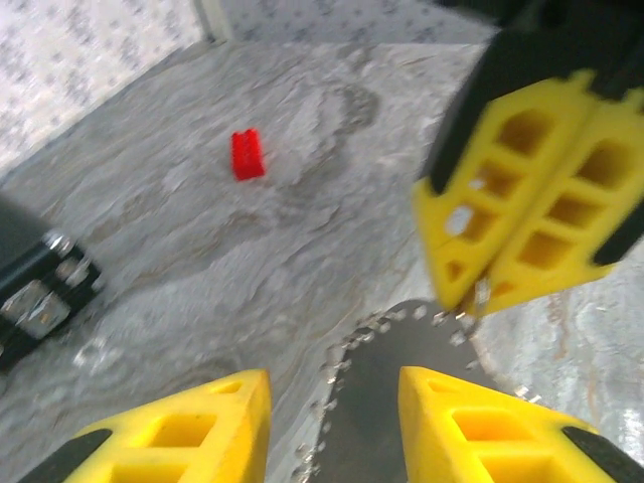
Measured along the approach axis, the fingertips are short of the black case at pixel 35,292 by 16.8 centimetres.
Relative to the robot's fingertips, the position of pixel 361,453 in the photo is lower.
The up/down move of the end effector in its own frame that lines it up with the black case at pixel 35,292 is 8.3 centimetres down.
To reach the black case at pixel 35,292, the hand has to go left.
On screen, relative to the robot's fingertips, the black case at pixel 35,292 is higher.
